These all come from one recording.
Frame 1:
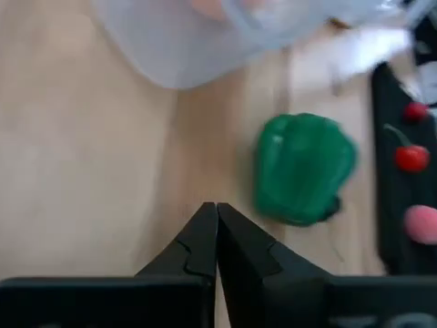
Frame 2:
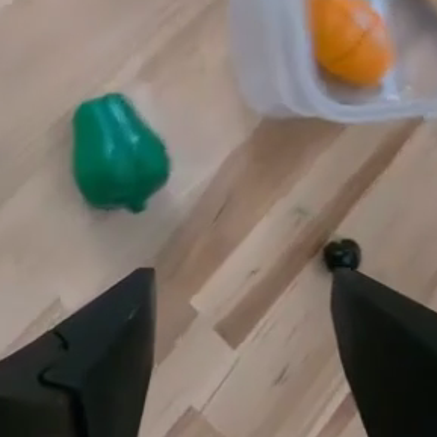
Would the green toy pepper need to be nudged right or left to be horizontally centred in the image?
Right
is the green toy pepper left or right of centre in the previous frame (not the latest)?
Right
